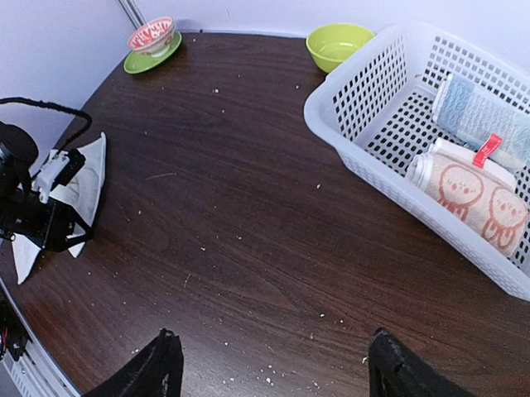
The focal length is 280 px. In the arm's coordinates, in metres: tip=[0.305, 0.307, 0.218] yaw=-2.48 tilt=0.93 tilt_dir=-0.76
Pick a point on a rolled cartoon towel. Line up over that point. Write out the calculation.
Rolled cartoon towel: pixel (472, 194)
Going straight down, the gripper lands at: (312, 340)
Error right in the image ~ 0.175 m
Error up in the image ~ 0.113 m
Image right, in the arm's axes = (cos(yaw), sin(yaw)) = (cos(-2.48), sin(-2.48)) = (-0.789, -0.614)
Image up, in the arm's axes = (-sin(yaw), cos(yaw)) = (0.614, -0.789)
Move = error right * image right + error up * image up = 0.175 * (-0.789, -0.614) + 0.113 * (0.614, -0.789) = (-0.069, -0.197) m
Goal = tip + move = (0.305, 0.307) + (-0.069, -0.197) = (0.236, 0.110) m
Length of the move = sqrt((-0.069)**2 + (-0.197)**2) = 0.209 m
Lined up to begin with (within 0.02 m)? 0.209 >= 0.02, so no
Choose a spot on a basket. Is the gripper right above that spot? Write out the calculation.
Basket: pixel (364, 157)
Going straight down, the gripper lands at: (312, 340)
Error right in the image ~ 0.062 m
Error up in the image ~ 0.140 m
Image right, in the arm's axes = (cos(yaw), sin(yaw)) = (cos(-2.48), sin(-2.48)) = (-0.789, -0.614)
Image up, in the arm's axes = (-sin(yaw), cos(yaw)) = (0.614, -0.789)
Move = error right * image right + error up * image up = 0.062 * (-0.789, -0.614) + 0.140 * (0.614, -0.789) = (0.037, -0.149) m
Goal = tip + move = (0.305, 0.307) + (0.037, -0.149) = (0.342, 0.158) m
Length of the move = sqrt(0.037**2 + (-0.149)**2) = 0.154 m
Lined up (within 0.02 m)? 0.154 >= 0.02, so no
